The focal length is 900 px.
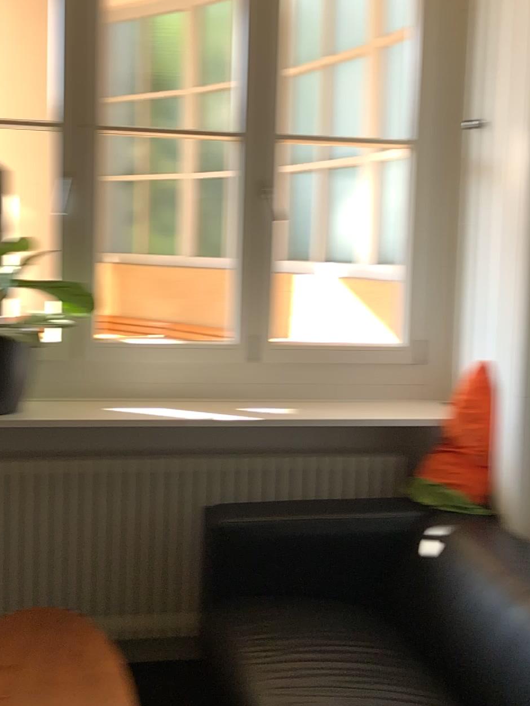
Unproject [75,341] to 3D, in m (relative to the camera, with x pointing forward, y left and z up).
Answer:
(3.03, 0.64, 0.04)

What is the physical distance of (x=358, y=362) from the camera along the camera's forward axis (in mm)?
3298

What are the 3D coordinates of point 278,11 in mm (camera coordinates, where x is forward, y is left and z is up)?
(3039, -46, 1171)

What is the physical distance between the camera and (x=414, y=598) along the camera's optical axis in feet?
8.44

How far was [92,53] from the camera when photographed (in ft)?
9.83

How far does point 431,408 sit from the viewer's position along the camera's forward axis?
3.14 m

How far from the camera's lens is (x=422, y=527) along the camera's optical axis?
272 centimetres

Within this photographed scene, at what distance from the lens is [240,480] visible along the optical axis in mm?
3073

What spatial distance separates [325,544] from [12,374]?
41.8 inches

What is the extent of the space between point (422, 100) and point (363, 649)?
6.30 feet

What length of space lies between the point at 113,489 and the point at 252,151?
1.23m

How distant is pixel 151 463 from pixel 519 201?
145cm

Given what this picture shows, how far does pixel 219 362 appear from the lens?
3.18 meters

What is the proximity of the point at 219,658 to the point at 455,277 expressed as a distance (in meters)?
1.57

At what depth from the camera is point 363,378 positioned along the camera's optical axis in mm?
3268

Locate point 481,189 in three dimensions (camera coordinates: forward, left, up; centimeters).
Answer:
(299, -72, 55)

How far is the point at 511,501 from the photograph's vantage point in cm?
273

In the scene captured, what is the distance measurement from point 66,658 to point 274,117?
183 centimetres
